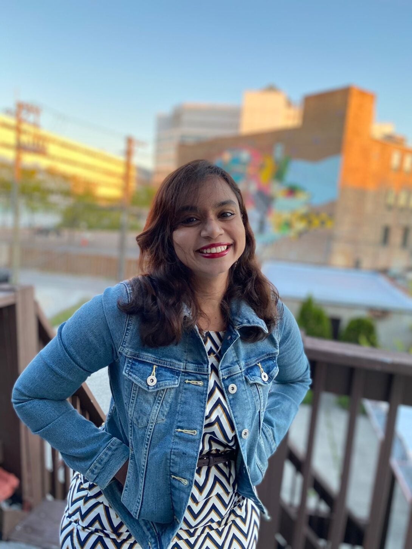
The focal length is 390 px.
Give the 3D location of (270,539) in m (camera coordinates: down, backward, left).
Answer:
(0.89, -1.31, -0.22)

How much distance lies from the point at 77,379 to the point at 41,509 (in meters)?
0.99

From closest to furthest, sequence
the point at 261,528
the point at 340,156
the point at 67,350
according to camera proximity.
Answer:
the point at 67,350
the point at 261,528
the point at 340,156

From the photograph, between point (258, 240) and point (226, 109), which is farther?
point (226, 109)

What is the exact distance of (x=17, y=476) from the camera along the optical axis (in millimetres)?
1423

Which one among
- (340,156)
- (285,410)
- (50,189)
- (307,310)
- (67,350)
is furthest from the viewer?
(50,189)

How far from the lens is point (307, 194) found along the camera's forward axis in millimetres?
16094

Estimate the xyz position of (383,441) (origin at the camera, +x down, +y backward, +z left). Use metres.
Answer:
(0.53, -1.24, -0.57)

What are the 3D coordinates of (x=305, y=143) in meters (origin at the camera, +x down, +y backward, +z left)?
(-5.38, -15.94, -4.07)

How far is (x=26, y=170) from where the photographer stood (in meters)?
21.3

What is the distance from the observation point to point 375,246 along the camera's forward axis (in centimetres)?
1569

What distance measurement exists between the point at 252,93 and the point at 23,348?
92.5 ft

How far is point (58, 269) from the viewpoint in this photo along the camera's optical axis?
65.8 ft

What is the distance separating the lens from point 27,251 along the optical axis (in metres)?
20.9

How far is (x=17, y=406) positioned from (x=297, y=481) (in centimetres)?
459

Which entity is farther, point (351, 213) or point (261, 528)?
point (351, 213)

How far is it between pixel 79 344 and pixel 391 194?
16855 mm

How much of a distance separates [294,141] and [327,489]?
15563 mm

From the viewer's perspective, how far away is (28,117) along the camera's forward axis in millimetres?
12930

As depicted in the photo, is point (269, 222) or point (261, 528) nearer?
point (261, 528)

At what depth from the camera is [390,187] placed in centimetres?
1536

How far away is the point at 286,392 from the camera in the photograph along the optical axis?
0.99 metres

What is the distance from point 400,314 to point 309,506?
22.8ft
